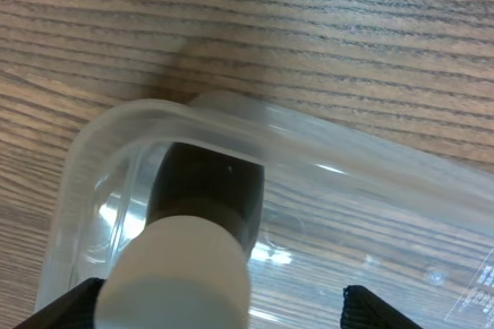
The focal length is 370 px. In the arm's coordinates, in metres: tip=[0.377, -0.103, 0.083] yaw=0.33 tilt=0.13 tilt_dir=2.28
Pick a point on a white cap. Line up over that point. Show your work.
White cap: at (171, 313)
Spot straight below the gripper: (232, 178)
Gap right in the image ≈ -0.007 m
Gap up in the image ≈ 0.015 m, after correcting for the viewing angle (in raw pixels, the point is below the landing spot)
Image right, in the arm's axes = (cos(yaw), sin(yaw)) = (cos(0.33), sin(0.33)) = (0.946, 0.324)
Image up, in the arm's axes = (-sin(yaw), cos(yaw)) = (-0.324, 0.946)
Move = gap right × image right + gap up × image up = -0.007 × (0.946, 0.324) + 0.015 × (-0.324, 0.946) = (-0.011, 0.012) m
Goal = tip + move = (0.377, -0.103) + (-0.011, 0.012) = (0.366, -0.091) m
Length of the move = √((-0.011)² + 0.012²) = 0.016 m
Lined up to begin with (within 0.02 m)? 0.016 < 0.02, so yes
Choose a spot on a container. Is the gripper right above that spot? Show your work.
Container: at (388, 219)
Spot straight below the gripper: (232, 178)
Gap right in the image ≈ 0.078 m
Gap up in the image ≈ -0.019 m
Image right, in the arm's axes = (cos(yaw), sin(yaw)) = (cos(0.33), sin(0.33)) = (0.946, 0.324)
Image up, in the arm's axes = (-sin(yaw), cos(yaw)) = (-0.324, 0.946)
Move = gap right × image right + gap up × image up = 0.078 × (0.946, 0.324) + (-0.019) × (-0.324, 0.946) = (0.080, 0.007) m
Goal = tip + move = (0.377, -0.103) + (0.080, 0.007) = (0.457, -0.096) m
Length of the move = √(0.080² + 0.007²) = 0.080 m
Lined up (within 0.02 m)? 0.080 ≥ 0.02, so no
